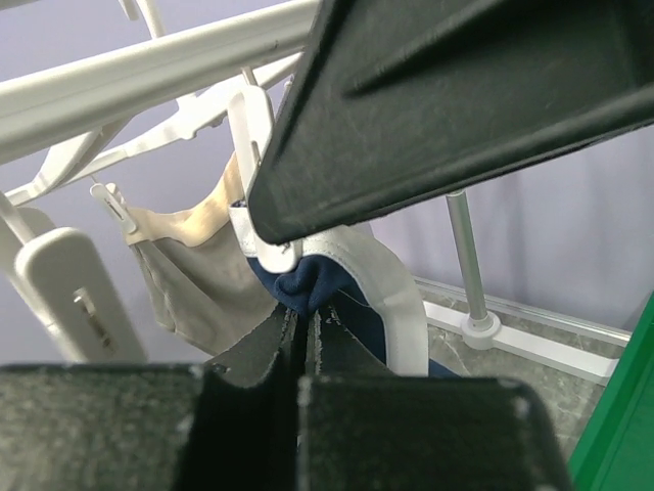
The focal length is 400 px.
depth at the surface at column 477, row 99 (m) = 0.064
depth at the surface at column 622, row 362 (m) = 0.440
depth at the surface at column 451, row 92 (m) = 0.066
